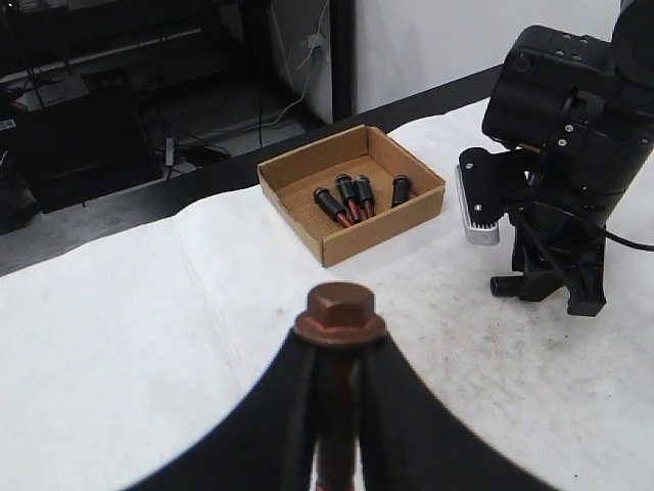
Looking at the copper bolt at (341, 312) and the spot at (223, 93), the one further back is the spot at (223, 93).
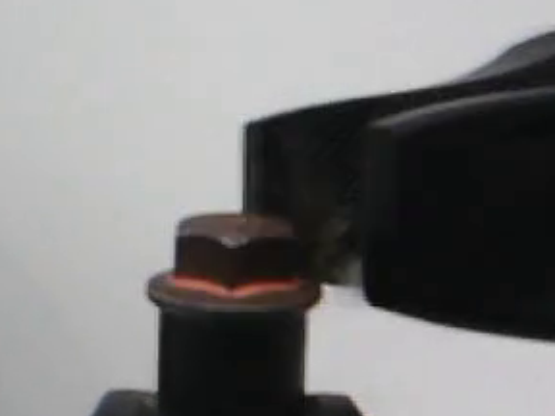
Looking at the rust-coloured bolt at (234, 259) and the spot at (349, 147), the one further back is the spot at (349, 147).
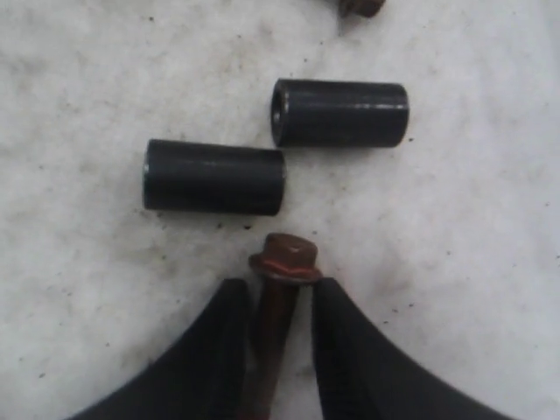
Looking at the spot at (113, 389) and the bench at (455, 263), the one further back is the bench at (455, 263).
